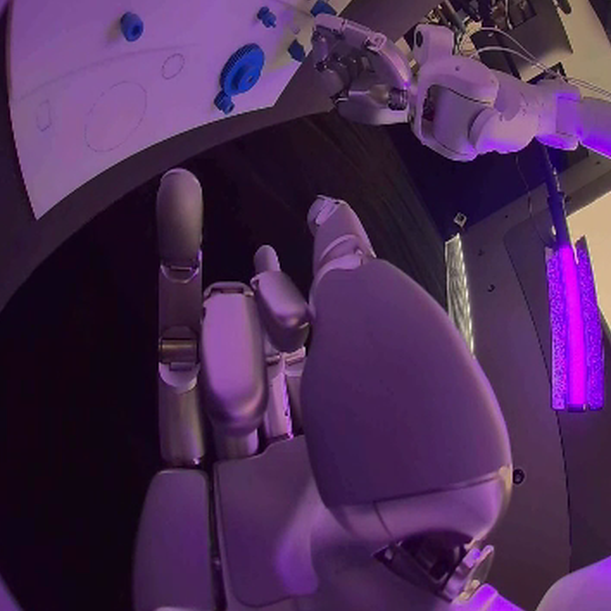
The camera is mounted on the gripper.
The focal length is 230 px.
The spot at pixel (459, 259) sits 201.6 centimeters from the camera.
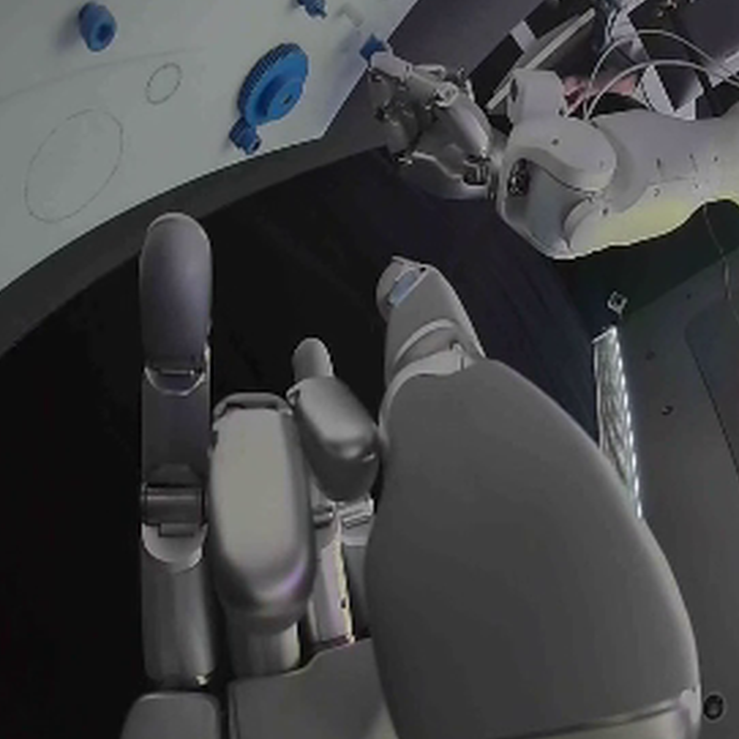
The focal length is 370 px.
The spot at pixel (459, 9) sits 37.8 centimeters from the camera.
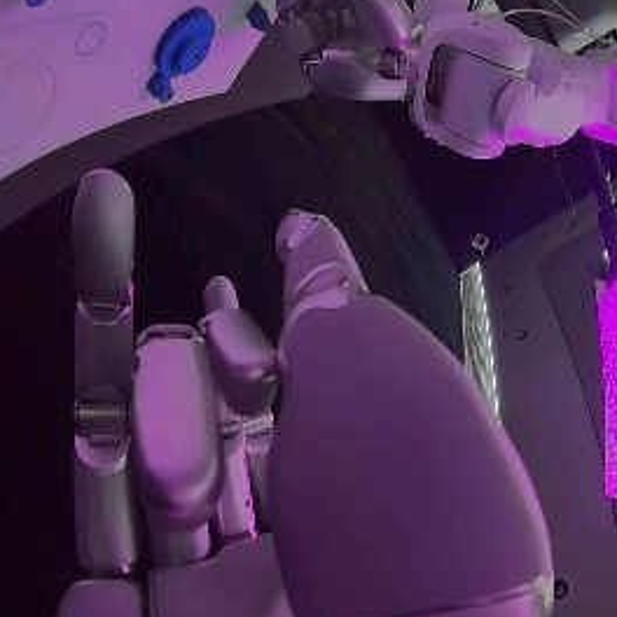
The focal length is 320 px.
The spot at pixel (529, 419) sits 130.9 centimeters from the camera.
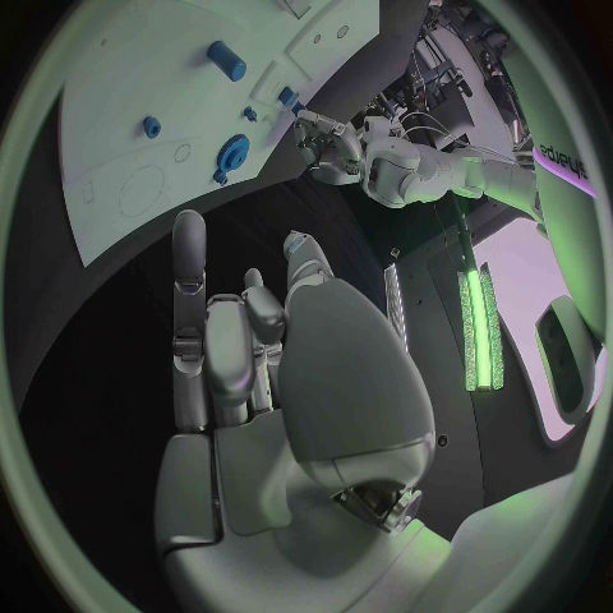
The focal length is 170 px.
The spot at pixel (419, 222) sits 210.4 centimeters from the camera.
